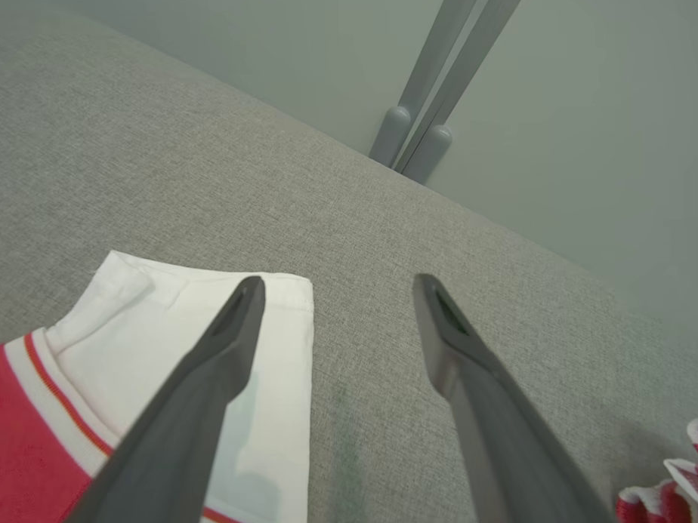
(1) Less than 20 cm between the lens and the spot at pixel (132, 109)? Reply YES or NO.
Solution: NO
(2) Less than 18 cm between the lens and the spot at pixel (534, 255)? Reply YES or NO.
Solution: NO
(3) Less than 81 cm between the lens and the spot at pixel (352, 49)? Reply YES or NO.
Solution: YES
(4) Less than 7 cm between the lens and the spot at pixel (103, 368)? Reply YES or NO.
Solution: NO
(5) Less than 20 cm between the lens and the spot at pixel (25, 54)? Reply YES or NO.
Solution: NO
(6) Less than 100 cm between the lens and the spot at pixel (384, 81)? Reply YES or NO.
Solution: YES
